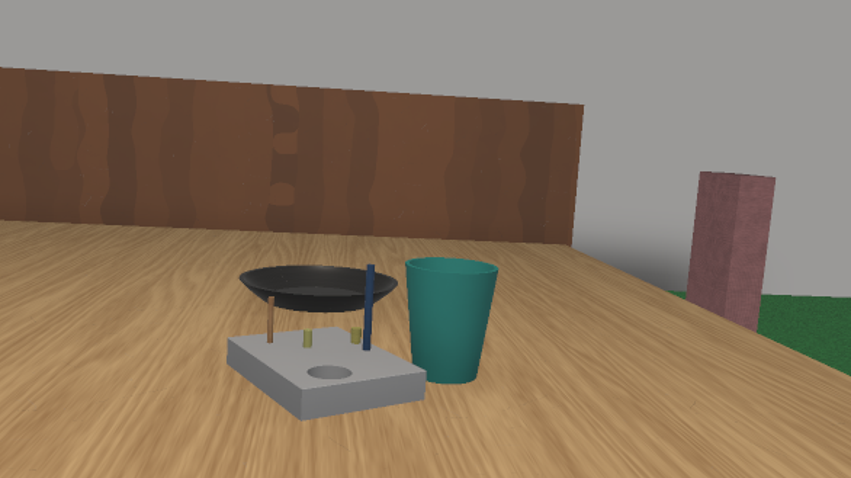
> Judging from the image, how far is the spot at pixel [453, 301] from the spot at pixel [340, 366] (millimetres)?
90
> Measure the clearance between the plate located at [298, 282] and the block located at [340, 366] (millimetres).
104
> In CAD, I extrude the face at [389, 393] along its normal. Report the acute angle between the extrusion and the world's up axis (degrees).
90
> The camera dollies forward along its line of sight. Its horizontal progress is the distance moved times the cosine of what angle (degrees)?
7
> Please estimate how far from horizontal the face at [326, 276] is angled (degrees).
41
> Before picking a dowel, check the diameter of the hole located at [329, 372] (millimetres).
29
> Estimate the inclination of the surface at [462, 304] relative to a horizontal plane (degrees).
83
